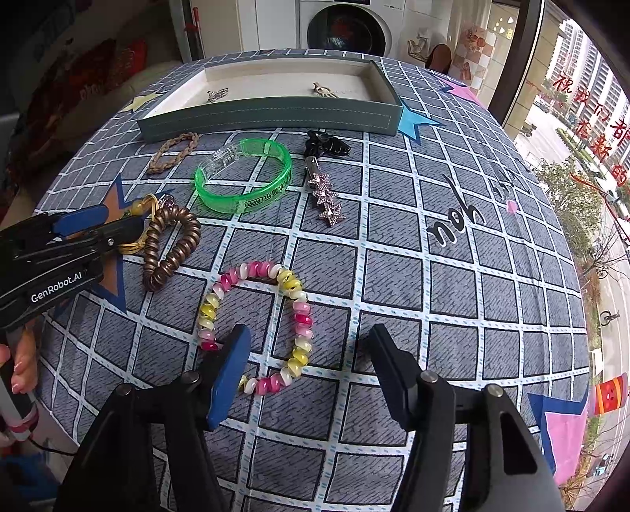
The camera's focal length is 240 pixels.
Seen from the camera, of the spot at (210,357) and the spot at (511,317) the further one is the spot at (511,317).
The spot at (346,127) lies at roughly 0.206m from the camera.
From the camera's viewpoint, the closer of the spot at (203,253) and the spot at (391,190) is the spot at (203,253).
The depth of the spot at (378,218) is 0.158m.
Measured from the camera, the spot at (451,228) is 0.156m away.
